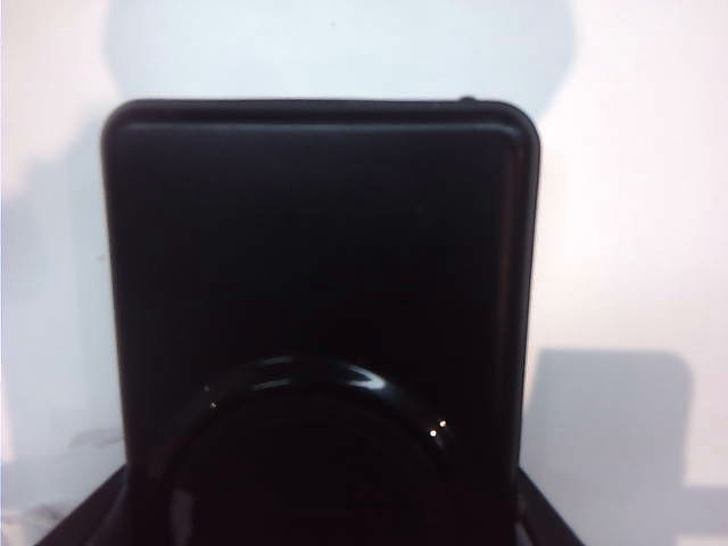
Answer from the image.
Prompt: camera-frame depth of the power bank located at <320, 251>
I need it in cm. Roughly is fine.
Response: 8cm, roughly.

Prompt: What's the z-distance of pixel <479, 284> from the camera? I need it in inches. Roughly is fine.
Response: 3in or so.

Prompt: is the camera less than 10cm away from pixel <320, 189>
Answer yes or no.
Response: yes

